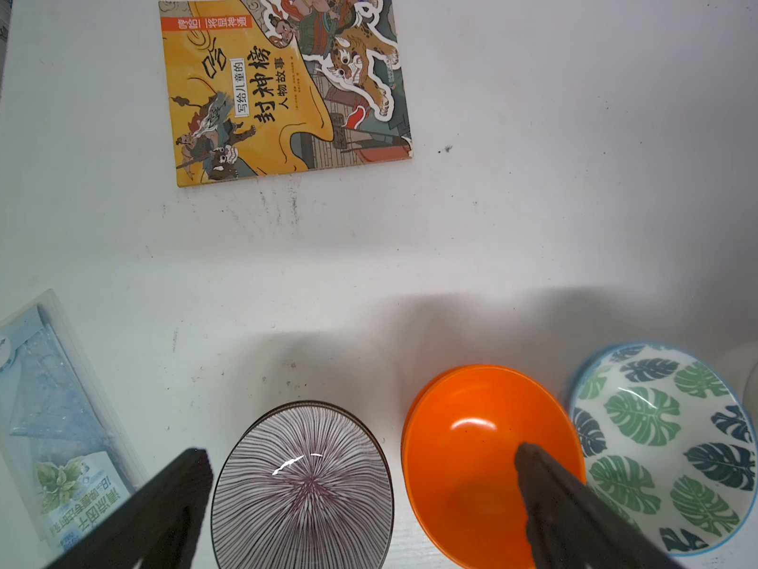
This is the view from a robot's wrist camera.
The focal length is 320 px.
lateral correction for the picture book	left
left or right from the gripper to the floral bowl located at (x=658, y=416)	right
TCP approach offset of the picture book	30.5 centimetres
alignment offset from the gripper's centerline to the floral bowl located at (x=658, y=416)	right 22.9 centimetres, down 11.2 centimetres
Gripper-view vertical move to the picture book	up
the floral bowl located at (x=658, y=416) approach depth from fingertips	11.4 centimetres
